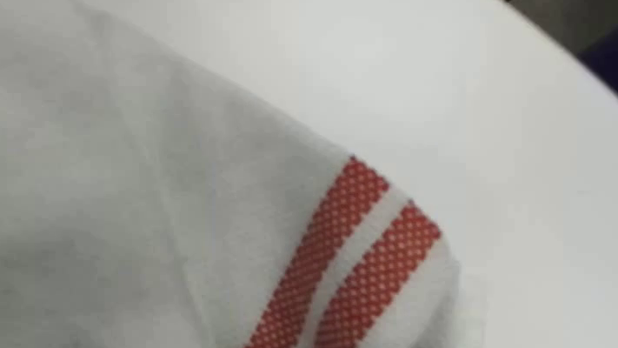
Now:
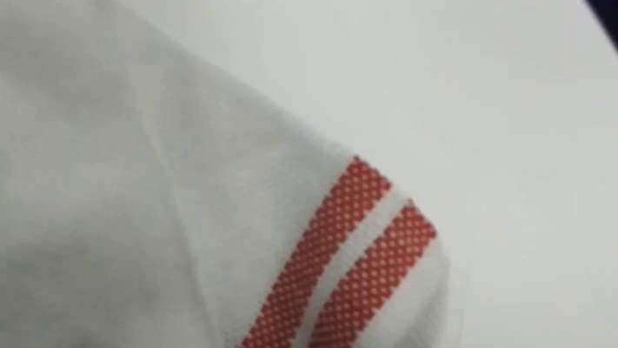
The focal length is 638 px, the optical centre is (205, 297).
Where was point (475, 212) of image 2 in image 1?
out of view
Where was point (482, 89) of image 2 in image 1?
[599, 305]
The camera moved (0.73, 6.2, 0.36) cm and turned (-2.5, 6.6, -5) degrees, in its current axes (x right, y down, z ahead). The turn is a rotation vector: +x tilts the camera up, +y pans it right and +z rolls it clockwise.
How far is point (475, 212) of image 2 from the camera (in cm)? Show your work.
In image 1: out of view, so can't triangulate
Depth by eye: about 18.0 cm
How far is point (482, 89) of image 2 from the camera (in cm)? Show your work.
In image 1: (599, 305)
Lens distortion: small
Corrected for the turn = (599, 305) rotated by (2.5, -6.6, 5) degrees = (503, 307)
Parallax in y = 307 - 89 = 218 px
Pixels from centre = 307 - 297 = 10 px
Depth = (focal length * move down - pixels from centre * move ahead) / parallax = (638 * 6.2 - 10 * 0.36) / 218 = (3955.6 - 3.6) / 218 = 3952 / 218 = 18.1 cm
